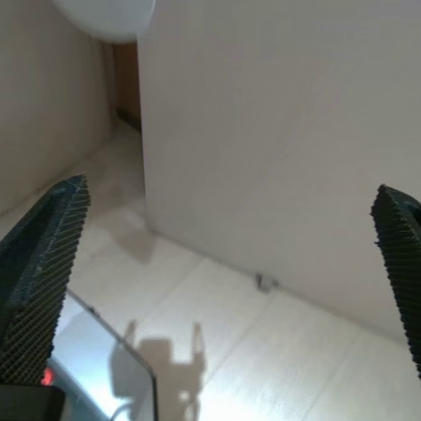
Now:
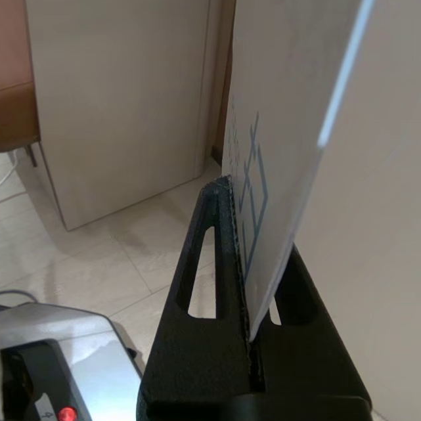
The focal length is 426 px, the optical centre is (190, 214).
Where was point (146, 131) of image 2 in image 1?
[46, 101]
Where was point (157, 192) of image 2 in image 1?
[73, 163]
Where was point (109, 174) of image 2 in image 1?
[20, 153]
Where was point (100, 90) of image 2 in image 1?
out of view
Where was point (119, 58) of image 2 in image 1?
[0, 29]
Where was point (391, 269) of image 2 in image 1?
[297, 168]
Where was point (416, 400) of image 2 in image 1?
[343, 280]
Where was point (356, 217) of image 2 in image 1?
[258, 129]
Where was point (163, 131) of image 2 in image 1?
[64, 99]
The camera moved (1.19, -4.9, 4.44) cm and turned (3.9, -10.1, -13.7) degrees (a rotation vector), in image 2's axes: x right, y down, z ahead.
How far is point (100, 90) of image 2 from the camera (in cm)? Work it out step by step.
In image 1: out of view, so can't triangulate
Depth ≈ 87.2 cm
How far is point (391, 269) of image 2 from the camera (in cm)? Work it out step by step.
In image 1: (297, 168)
Lens distortion: small
Without the rotation = (297, 168) rotated by (-3.9, 10.1, 13.7) degrees = (385, 233)
Disparity in y = 233 − 269 = -36 px
Pixels from centre = 233 − 214 = 19 px
Depth = (focal length × move down − pixels from centre × move ahead) / disparity = (426 × (-4.9) − 19 × 4.44) / (-36) = (-2087.4 − 84.36) / (-36) = -2171.76 / (-36) = 60.3 cm
